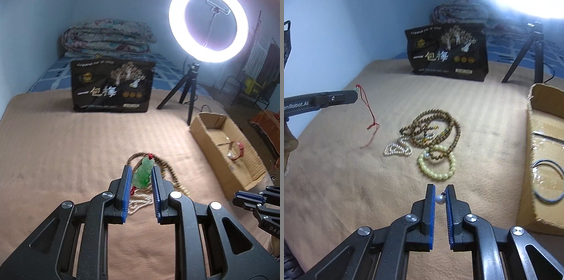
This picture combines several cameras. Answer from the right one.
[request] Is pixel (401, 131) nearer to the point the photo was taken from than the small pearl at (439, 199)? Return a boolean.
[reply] False
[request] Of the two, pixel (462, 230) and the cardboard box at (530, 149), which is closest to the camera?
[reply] Pixel (462, 230), I think.
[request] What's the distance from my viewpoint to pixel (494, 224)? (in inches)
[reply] 6.0 in or so.
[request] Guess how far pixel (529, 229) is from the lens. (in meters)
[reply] The camera is 0.118 m from pixel (529, 229).
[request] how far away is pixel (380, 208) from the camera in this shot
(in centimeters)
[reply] Around 20.3 cm.
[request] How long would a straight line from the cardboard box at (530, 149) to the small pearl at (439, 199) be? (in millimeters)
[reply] I get 120 mm.
